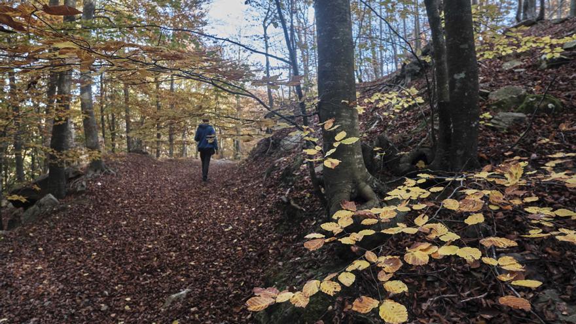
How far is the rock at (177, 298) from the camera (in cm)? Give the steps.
Edge pixels: (164, 302), (191, 290)
Actual size ≈ 40.1 cm
Apparent size = √((191 − 164)² + (302 − 290)²) = 30 px
Focal length ≈ 270 px
Depth = focal length × actual size / apparent size = 270 × 40.1 / 30 = 360.9 cm
